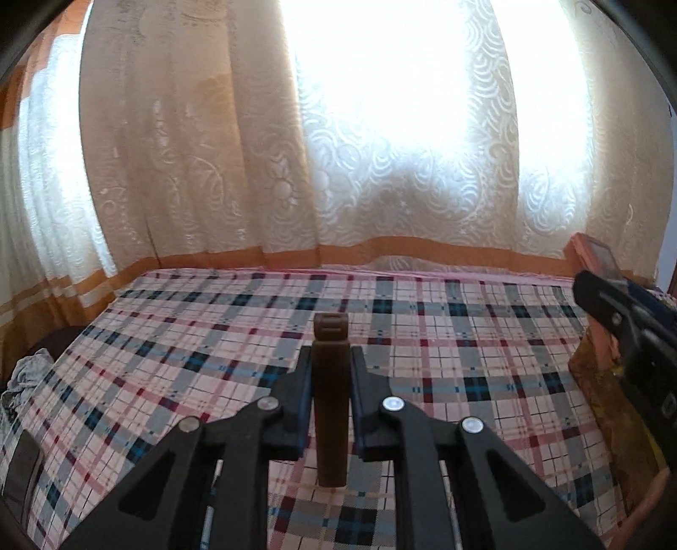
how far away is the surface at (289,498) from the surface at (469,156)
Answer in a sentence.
The 3D distance between the surface at (469,156) and the surface at (289,498) comes to 35.9 centimeters.
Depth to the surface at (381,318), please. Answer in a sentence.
In camera coordinates, the surface at (381,318) has a depth of 26.0 centimeters.
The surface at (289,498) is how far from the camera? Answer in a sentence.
From the viewpoint of this photo, the surface at (289,498) is 11.6 centimeters away.
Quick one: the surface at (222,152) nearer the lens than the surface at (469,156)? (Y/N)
N.
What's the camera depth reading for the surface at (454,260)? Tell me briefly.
The surface at (454,260) sits 32.6 centimeters from the camera.
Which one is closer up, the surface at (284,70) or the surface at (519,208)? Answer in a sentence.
The nearer to the camera, of the surface at (284,70) and the surface at (519,208), is the surface at (284,70).
